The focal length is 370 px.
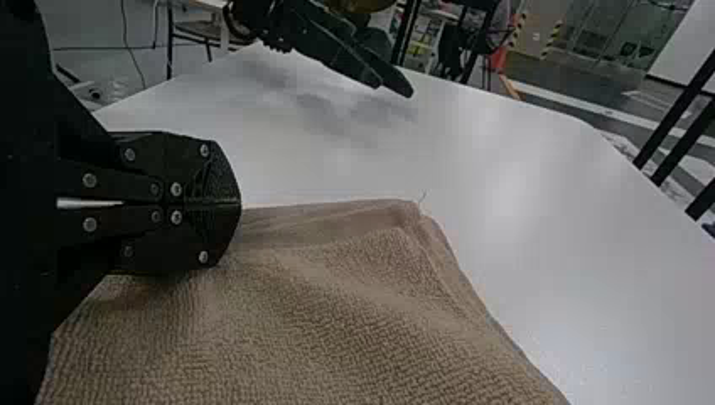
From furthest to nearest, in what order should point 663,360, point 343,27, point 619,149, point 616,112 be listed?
point 616,112, point 619,149, point 343,27, point 663,360

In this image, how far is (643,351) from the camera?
221 mm

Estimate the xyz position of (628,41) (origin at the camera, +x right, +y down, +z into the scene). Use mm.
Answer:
(4242, -2555, 5804)

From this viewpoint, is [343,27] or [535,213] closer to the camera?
[535,213]

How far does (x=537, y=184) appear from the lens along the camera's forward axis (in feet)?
1.268

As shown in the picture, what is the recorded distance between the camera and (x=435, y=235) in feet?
0.827

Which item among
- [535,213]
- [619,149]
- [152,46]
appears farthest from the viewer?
[619,149]

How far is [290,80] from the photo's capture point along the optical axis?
18.61 inches

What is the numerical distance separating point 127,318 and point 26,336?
0.071 m

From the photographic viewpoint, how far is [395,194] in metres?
0.301

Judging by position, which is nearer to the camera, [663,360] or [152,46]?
[663,360]

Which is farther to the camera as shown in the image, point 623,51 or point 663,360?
point 623,51

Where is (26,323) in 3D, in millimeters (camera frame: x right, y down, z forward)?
(-85, 31, 92)

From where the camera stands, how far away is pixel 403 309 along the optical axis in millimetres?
182

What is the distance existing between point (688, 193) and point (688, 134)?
4.586 feet

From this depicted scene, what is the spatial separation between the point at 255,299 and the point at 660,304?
0.927 feet

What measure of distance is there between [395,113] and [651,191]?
332mm

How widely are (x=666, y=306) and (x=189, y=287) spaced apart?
1.047ft

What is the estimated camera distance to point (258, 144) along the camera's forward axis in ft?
1.039

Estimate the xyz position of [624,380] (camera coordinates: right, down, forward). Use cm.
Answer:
(14.4, 9.9, 19.9)

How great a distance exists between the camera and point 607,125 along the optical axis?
433.2cm

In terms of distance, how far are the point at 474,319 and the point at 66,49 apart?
341.2cm

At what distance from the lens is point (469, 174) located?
368 millimetres
